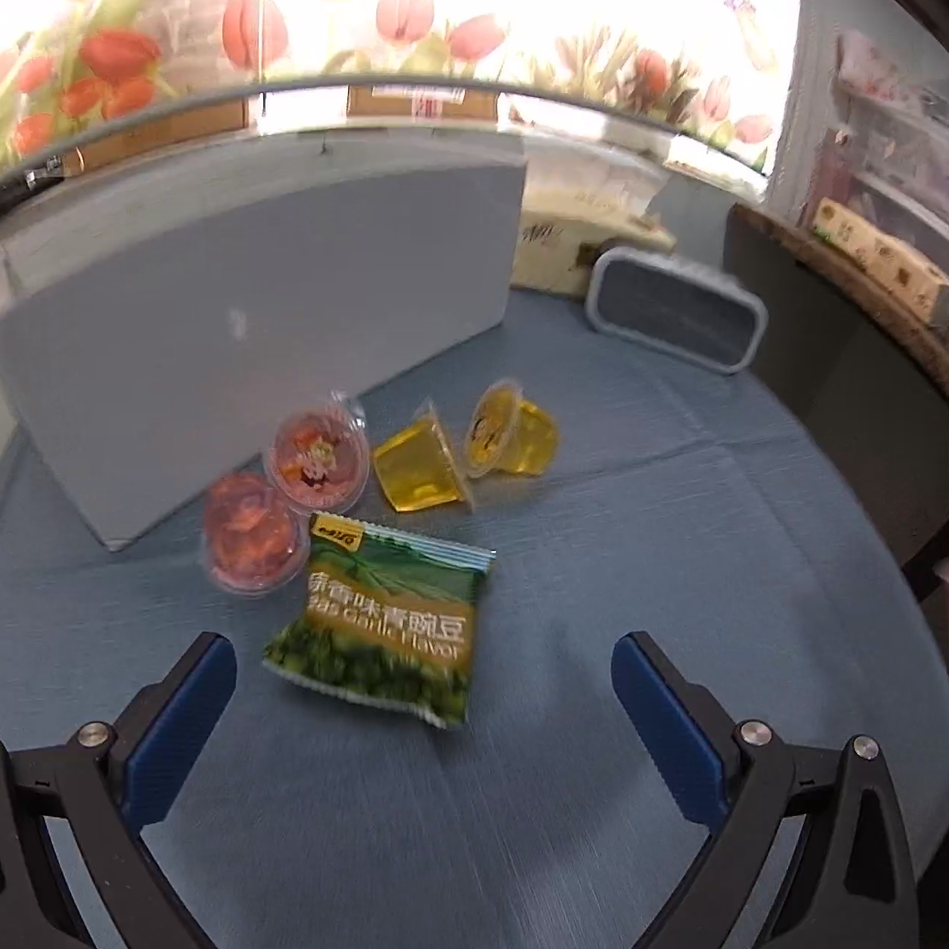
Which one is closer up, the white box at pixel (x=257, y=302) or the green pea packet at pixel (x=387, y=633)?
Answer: the green pea packet
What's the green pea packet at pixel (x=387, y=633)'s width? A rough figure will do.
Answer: about 6 centimeters
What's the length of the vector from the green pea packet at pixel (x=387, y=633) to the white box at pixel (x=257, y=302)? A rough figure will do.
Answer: about 13 centimeters
